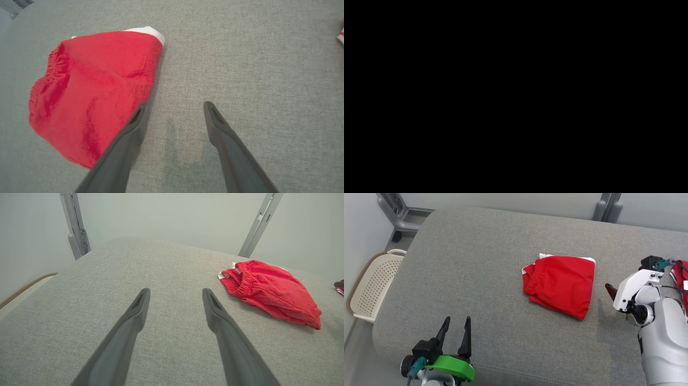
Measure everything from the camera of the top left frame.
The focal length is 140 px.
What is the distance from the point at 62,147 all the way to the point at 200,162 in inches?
5.99

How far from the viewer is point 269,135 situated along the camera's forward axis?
0.142 m

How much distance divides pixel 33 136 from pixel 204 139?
10.99 inches

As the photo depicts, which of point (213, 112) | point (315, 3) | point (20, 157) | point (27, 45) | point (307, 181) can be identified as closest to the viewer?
point (213, 112)

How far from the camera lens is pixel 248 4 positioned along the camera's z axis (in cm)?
18.8

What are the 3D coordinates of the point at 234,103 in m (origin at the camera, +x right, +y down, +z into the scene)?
(0.071, 0.008, 0.156)

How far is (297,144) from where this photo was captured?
0.135 metres

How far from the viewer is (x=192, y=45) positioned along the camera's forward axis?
186 mm

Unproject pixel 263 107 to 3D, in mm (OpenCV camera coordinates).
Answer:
(100, 12, 149)

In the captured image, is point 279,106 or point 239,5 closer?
point 279,106

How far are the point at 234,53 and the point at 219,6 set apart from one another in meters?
0.082

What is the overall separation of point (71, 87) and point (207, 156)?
17.7 centimetres

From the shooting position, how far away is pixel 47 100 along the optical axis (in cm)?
15.9

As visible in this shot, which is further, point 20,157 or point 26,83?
point 26,83

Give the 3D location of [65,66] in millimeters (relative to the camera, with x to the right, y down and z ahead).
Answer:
(-141, -39, 176)

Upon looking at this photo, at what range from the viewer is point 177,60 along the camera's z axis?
0.606ft

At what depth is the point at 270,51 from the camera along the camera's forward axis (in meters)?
0.162

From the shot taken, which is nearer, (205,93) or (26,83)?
(205,93)

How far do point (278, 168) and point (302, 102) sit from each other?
0.243 feet

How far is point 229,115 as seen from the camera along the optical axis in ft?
0.507

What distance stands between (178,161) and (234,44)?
0.159 m

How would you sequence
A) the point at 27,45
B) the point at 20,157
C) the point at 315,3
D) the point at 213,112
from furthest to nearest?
the point at 27,45
the point at 20,157
the point at 315,3
the point at 213,112

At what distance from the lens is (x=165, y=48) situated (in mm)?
194
